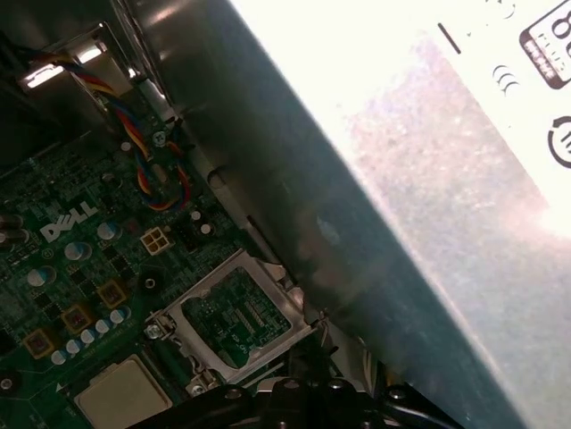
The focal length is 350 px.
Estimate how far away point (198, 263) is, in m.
0.176
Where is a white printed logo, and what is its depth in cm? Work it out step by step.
Pixel: (50, 231)
Edges: (44, 236), (89, 207)
Span in pixels = sqrt((89 - 44)^2 + (236 - 207)^2) = 54 px
Real span ≈ 2.4 cm
Distance from the camera = focal length * real span / span in pixels = 350 * 2.4 / 54 = 15.6 cm
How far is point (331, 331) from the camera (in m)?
0.192
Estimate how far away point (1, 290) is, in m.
0.161
